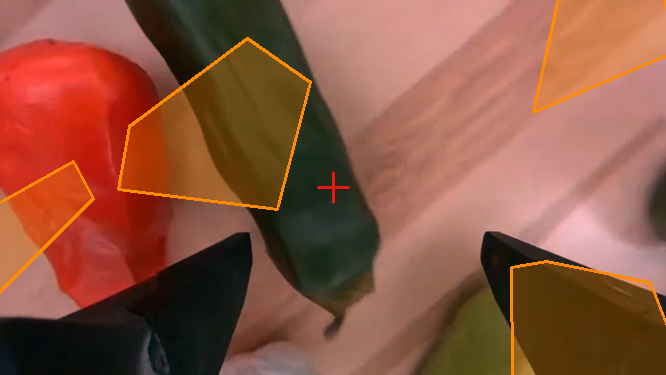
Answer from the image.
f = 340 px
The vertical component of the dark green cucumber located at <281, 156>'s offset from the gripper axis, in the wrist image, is 0.03 m up.
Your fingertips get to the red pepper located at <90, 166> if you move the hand 0.07 m to the left, 0.03 m up and 0.02 m back.
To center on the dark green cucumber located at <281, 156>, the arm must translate left.
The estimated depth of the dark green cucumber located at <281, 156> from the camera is 0.10 m.
